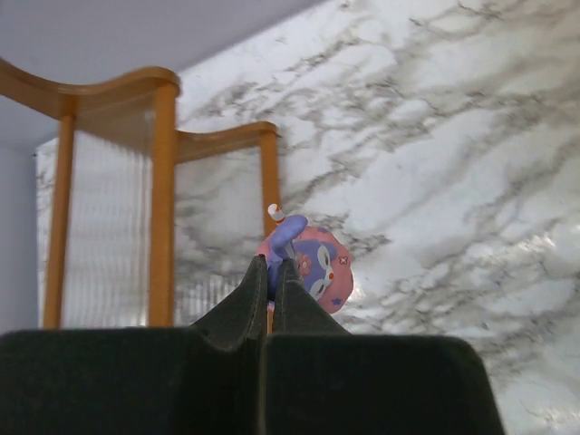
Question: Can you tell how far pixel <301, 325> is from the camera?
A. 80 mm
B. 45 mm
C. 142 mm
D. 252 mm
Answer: A

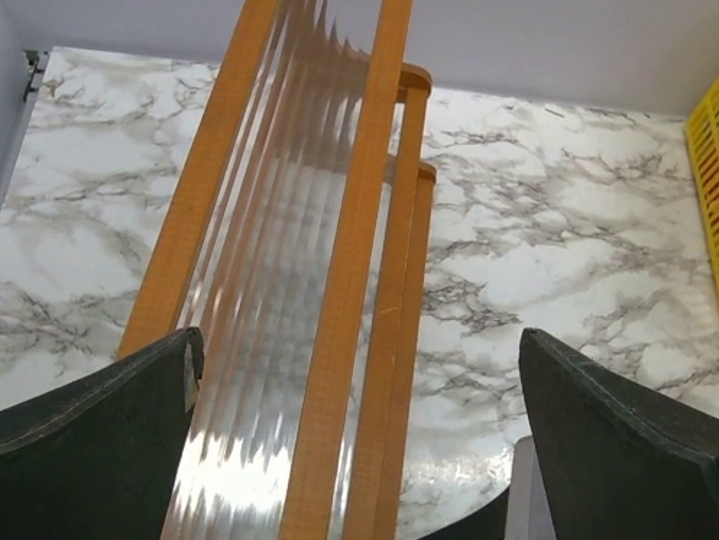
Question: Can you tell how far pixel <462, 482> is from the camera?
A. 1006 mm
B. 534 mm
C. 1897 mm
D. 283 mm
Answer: B

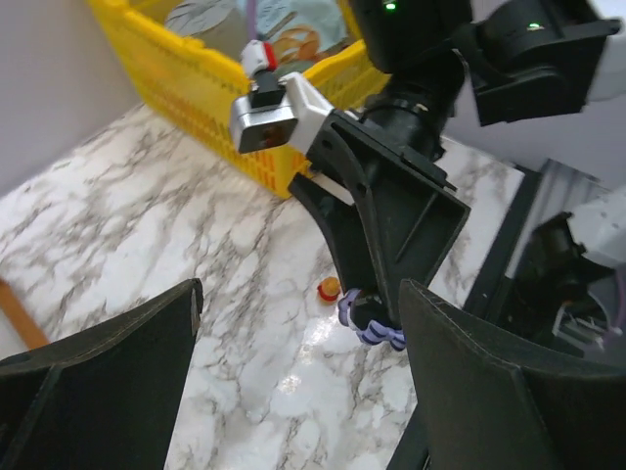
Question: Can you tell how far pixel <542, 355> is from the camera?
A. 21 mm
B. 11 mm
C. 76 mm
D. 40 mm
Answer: C

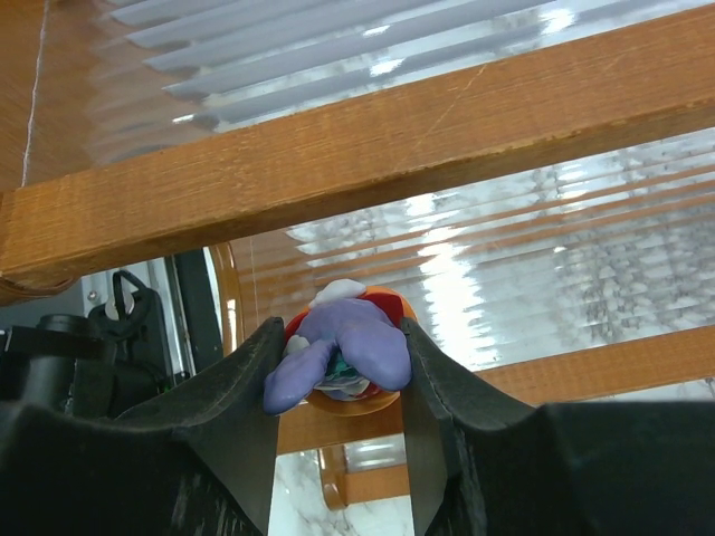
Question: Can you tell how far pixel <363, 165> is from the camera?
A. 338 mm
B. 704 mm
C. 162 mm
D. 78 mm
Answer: D

